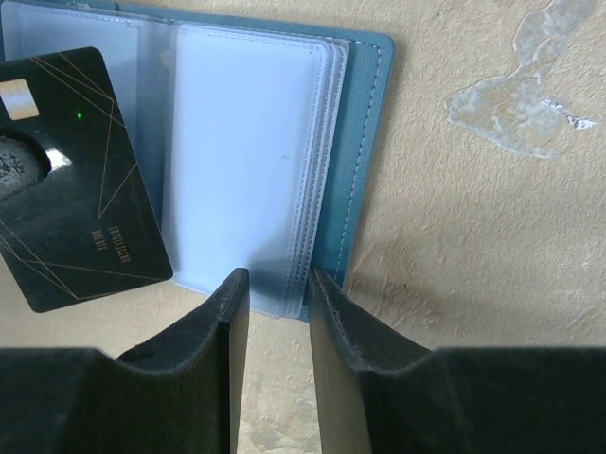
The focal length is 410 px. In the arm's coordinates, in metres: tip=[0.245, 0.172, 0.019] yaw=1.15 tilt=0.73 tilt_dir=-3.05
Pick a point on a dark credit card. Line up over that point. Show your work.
Dark credit card: pixel (75, 234)
Spot straight below the gripper: (283, 271)
Error right in the image ≈ -0.064 m
Error up in the image ≈ 0.016 m
Image right, in the arm's axes = (cos(yaw), sin(yaw)) = (cos(1.15), sin(1.15)) = (0.408, 0.913)
Image up, in the arm's axes = (-sin(yaw), cos(yaw)) = (-0.913, 0.408)
Move = error right * image right + error up * image up = -0.064 * (0.408, 0.913) + 0.016 * (-0.913, 0.408) = (-0.041, -0.052) m
Target = tip + move = (0.245, 0.172) + (-0.041, -0.052) = (0.204, 0.120) m
Distance to move = sqrt((-0.041)^2 + (-0.052)^2) = 0.066 m
Lined up before the move (within 0.02 m)? 0.066 >= 0.02, so no
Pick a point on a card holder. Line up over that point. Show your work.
Card holder: pixel (237, 108)
Spot straight below the gripper: (283, 271)
Error right in the image ≈ -0.015 m
Error up in the image ≈ 0.059 m
Image right, in the arm's axes = (cos(yaw), sin(yaw)) = (cos(1.15), sin(1.15)) = (0.408, 0.913)
Image up, in the arm's axes = (-sin(yaw), cos(yaw)) = (-0.913, 0.408)
Move = error right * image right + error up * image up = -0.015 * (0.408, 0.913) + 0.059 * (-0.913, 0.408) = (-0.060, 0.010) m
Target = tip + move = (0.245, 0.172) + (-0.060, 0.010) = (0.185, 0.182) m
Distance to move = sqrt((-0.060)^2 + 0.010^2) = 0.061 m
Lined up before the move (within 0.02 m)? 0.061 >= 0.02, so no
